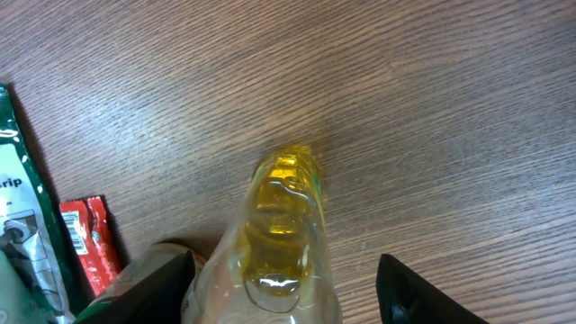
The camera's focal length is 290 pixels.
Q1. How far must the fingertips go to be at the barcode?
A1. ~0.193 m

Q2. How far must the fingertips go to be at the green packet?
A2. ~0.216 m

